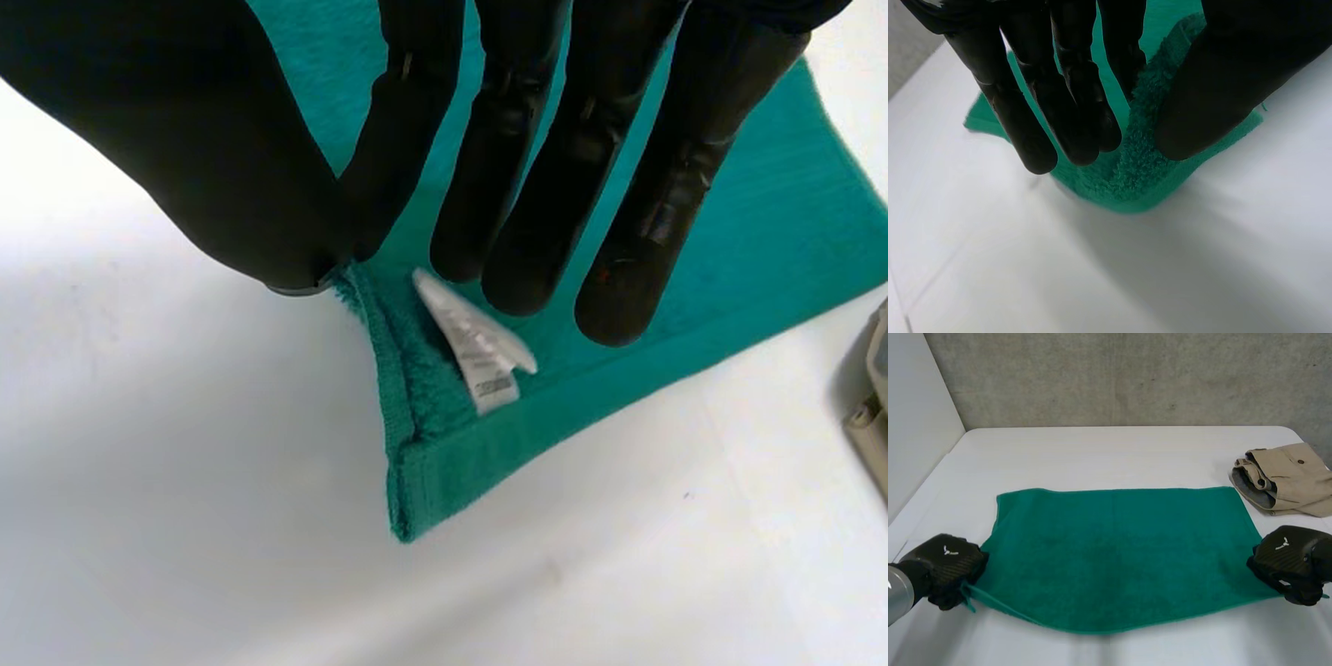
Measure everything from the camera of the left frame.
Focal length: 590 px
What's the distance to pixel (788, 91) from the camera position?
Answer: Close to 36 centimeters.
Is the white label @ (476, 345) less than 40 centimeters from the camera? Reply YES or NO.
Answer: YES
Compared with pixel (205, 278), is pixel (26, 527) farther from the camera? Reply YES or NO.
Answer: NO
